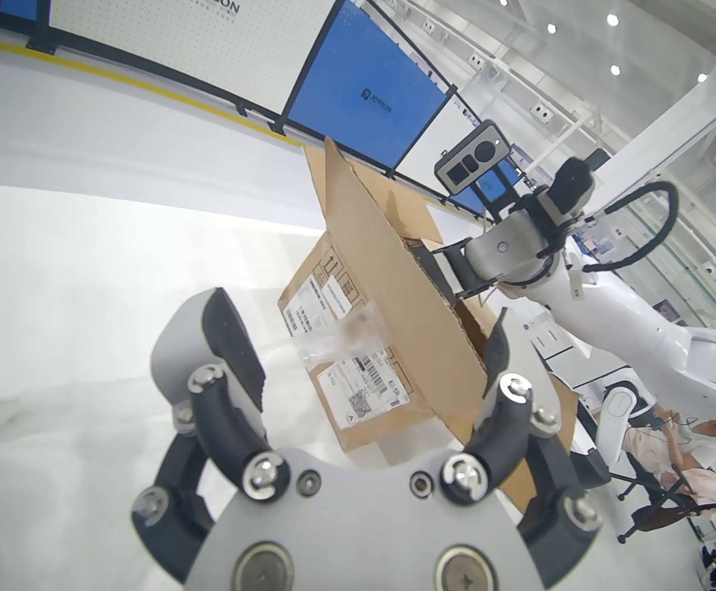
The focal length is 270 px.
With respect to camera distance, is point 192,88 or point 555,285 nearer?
point 555,285

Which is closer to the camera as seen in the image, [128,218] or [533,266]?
[533,266]

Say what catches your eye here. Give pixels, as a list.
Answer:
- clear plastic bag [335,329]

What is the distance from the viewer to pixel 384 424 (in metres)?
0.29

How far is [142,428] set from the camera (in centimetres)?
23.9

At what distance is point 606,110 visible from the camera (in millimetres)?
4310

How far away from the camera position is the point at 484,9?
15.094 ft

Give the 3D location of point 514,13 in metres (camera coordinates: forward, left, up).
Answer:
(4.428, -2.754, 5.219)

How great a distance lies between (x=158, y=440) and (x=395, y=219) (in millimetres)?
408

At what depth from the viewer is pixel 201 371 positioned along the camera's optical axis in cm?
7.4

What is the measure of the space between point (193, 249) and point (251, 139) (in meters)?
1.94

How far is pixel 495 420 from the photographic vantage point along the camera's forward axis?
7.3 cm

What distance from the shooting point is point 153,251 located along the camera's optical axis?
342mm

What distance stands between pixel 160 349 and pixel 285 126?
268.8cm

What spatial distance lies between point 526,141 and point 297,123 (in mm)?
4991

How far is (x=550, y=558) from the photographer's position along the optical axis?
0.05m

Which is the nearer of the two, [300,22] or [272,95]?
[300,22]

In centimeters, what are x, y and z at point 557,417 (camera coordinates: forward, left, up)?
(7.7, -5.8, -3.7)
